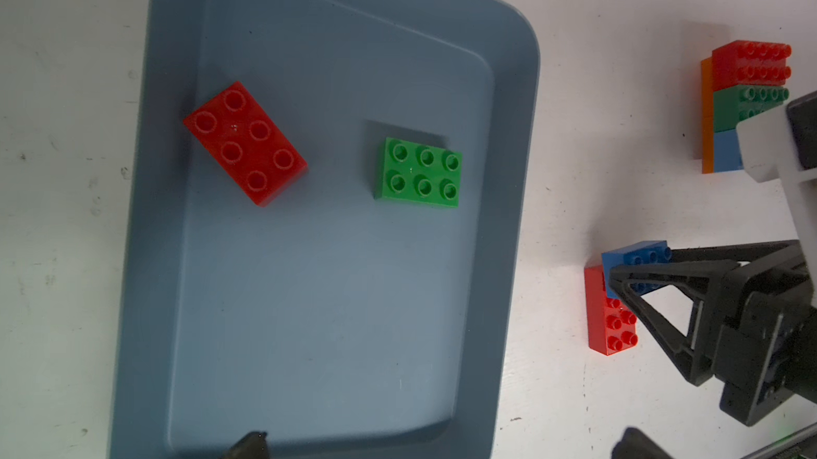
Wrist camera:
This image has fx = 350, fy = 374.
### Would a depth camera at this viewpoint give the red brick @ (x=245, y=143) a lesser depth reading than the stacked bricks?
yes

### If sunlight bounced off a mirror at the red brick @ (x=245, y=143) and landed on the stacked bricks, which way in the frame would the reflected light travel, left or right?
right

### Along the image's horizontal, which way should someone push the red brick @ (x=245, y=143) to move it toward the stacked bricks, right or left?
right

